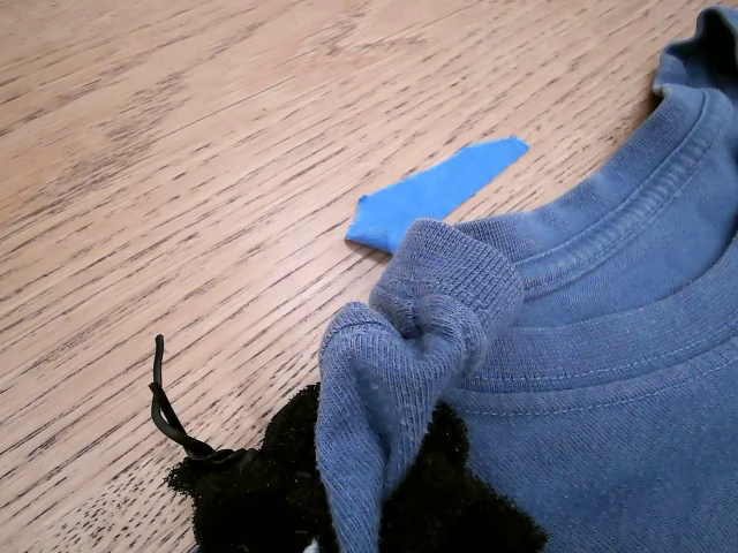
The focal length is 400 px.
The spot at <373, 224> — depth?
a. 12 centimeters
b. 26 centimeters
c. 18 centimeters
a
The spot at <148, 360> — depth?
a. 23 centimeters
b. 15 centimeters
c. 35 centimeters
d. 10 centimeters
d
The spot at <698, 68> — depth?
a. 15 centimeters
b. 28 centimeters
a
The spot at <59, 532> — depth?
a. 9 centimeters
b. 5 centimeters
c. 15 centimeters
d. 28 centimeters
a
The spot at <371, 235> — depth?
a. 33 centimeters
b. 20 centimeters
c. 12 centimeters
d. 54 centimeters
c
The spot at <512, 153> — depth?
a. 8 centimeters
b. 14 centimeters
b
